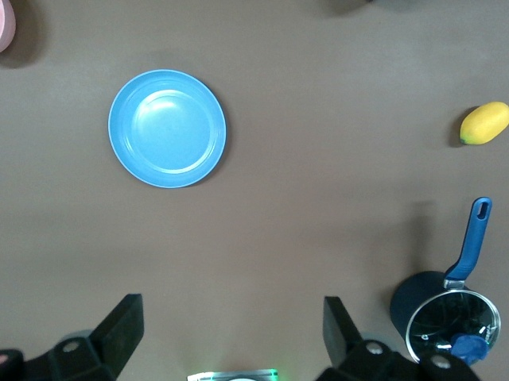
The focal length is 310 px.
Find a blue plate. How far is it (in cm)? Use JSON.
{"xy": [167, 125], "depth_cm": 54.0}
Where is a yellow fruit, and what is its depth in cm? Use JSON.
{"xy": [488, 119], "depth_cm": 51.0}
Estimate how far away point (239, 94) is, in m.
0.54
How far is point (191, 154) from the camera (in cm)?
55.2
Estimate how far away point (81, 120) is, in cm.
53.8
